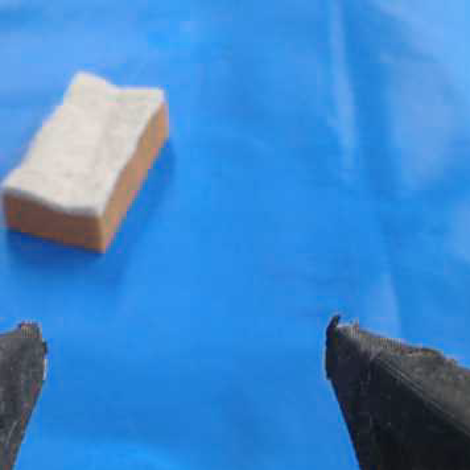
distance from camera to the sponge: 0.441 m
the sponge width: 0.063 m
